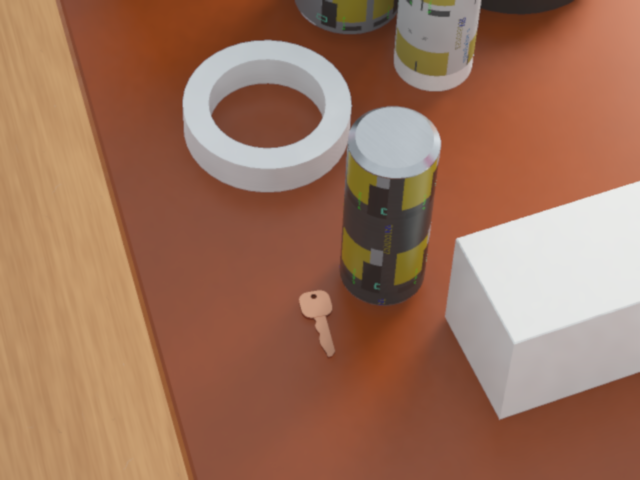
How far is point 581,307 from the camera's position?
1.153 meters

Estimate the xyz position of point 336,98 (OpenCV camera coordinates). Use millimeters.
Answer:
(11, -92, 1317)

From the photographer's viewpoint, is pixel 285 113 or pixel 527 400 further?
pixel 285 113

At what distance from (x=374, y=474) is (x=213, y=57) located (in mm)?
317

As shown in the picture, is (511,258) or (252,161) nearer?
(511,258)

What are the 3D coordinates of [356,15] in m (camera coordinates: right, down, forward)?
(0.024, -0.151, 1.361)

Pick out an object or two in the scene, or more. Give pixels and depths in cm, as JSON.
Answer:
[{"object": "can", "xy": [388, 204], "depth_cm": 116.3}]

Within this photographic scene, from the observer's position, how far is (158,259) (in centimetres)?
126.5

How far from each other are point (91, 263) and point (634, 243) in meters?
1.294

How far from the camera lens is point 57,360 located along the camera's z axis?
2.311 meters

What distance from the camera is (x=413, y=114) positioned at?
1.166 m

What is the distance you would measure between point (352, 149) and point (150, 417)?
116.3 centimetres

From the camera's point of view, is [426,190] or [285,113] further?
[285,113]

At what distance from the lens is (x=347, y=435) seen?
3.913 ft

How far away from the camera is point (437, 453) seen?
1.187 m

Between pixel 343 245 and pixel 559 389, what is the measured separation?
6.12 inches

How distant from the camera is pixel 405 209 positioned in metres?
1.168

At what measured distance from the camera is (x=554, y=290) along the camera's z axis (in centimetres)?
116.0
